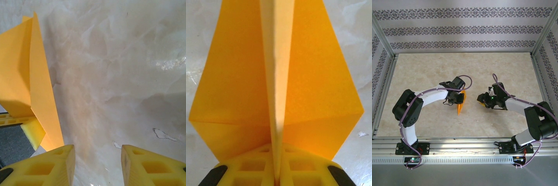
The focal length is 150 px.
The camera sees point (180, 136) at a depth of 9.7 centimetres.
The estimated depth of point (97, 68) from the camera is 14.0 centimetres.
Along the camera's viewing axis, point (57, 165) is 6.7 centimetres out.
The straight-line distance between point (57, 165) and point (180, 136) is 7.9 centimetres.
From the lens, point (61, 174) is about 6.2 centimetres away.
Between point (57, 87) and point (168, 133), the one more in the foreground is point (168, 133).
